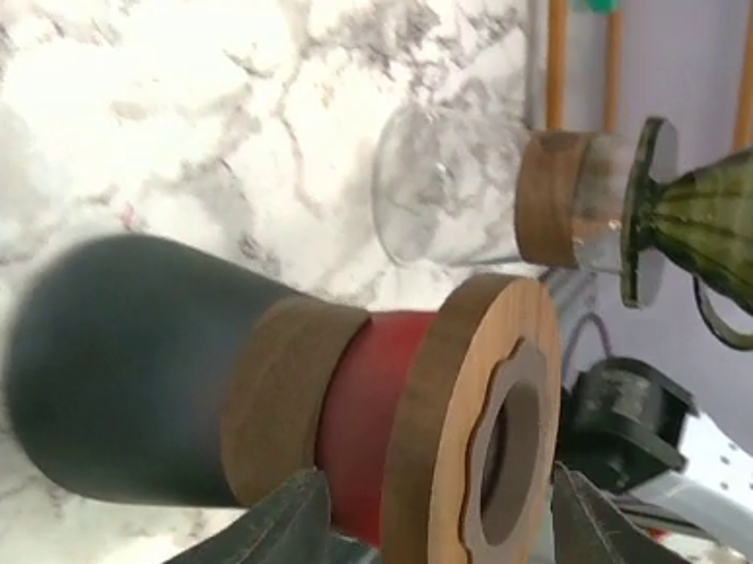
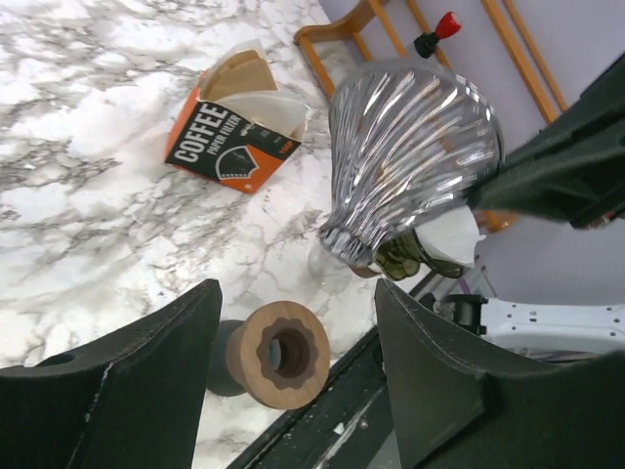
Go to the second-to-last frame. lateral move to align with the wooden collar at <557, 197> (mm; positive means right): 46
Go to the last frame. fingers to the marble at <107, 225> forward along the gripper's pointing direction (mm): 213
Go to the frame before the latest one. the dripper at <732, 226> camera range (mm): 342
